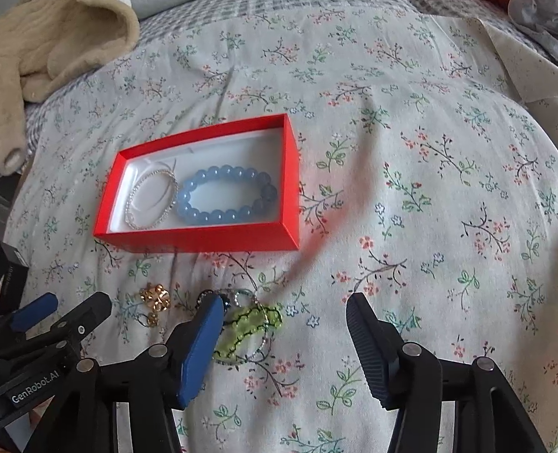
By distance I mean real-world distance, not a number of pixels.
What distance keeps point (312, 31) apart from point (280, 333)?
1.334 ft

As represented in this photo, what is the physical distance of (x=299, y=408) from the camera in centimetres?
15.7

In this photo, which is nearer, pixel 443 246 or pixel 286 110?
pixel 443 246

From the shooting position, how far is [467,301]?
0.541 ft

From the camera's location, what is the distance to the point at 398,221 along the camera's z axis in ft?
0.666

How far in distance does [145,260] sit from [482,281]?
1.022 feet

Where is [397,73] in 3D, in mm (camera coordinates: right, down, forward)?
(159, -210, 291)

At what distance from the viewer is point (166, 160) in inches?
9.38

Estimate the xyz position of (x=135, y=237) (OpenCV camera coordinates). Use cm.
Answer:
(-12.1, 0.9, 19.9)

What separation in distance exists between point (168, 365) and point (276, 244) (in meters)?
0.134

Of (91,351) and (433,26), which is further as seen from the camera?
(433,26)

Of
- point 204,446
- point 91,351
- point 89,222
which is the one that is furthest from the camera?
point 89,222

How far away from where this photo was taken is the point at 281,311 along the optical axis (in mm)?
195

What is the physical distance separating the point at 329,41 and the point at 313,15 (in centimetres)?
6.0

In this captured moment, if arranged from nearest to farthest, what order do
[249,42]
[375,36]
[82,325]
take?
[82,325]
[375,36]
[249,42]

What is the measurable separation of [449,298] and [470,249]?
0.152 ft

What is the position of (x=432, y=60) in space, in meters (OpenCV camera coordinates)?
(0.226, -0.251, 0.288)

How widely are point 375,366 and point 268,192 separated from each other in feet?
0.449

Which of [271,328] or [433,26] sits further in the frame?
[433,26]

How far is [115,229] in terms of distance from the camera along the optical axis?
221mm

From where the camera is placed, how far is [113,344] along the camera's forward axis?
21.2 centimetres

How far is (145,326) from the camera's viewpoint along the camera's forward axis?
0.217 metres

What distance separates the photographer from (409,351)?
2.81 inches
